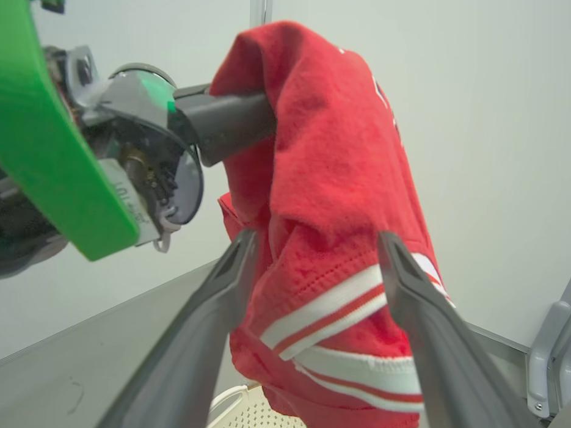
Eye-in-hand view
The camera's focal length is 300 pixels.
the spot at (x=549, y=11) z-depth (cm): 53.7
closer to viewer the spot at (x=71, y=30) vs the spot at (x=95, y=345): spot at (x=71, y=30)
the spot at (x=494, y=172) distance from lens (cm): 67.0
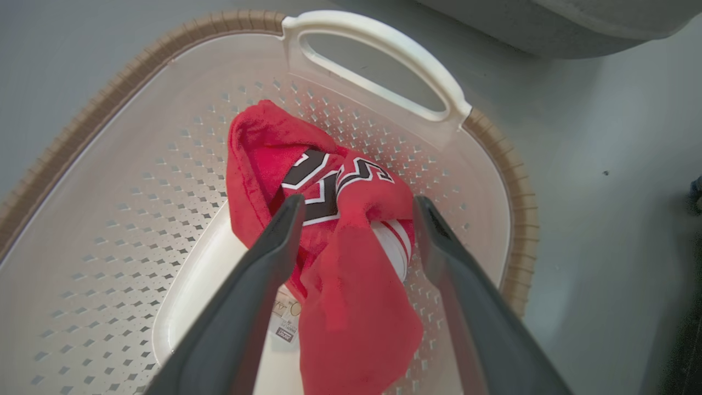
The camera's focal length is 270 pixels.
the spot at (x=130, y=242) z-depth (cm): 18.1
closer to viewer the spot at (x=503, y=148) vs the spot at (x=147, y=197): spot at (x=503, y=148)
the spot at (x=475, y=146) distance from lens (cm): 15.7
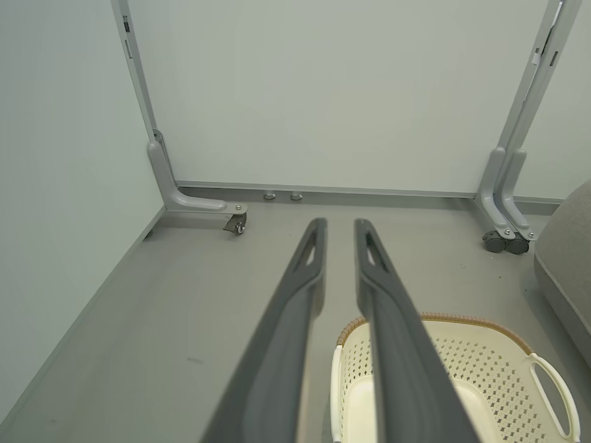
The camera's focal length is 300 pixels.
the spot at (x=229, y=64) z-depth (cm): 72.8
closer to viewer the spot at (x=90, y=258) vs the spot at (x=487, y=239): spot at (x=90, y=258)
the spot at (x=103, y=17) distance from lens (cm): 55.0
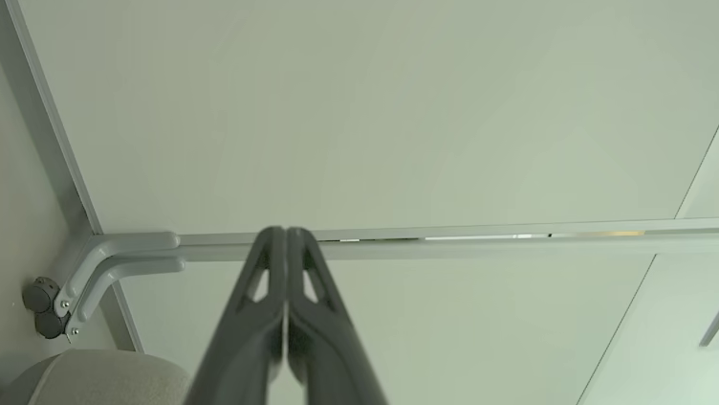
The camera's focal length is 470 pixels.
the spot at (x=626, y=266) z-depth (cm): 107.1
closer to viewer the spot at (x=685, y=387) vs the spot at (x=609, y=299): spot at (x=609, y=299)
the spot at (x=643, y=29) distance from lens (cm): 77.2
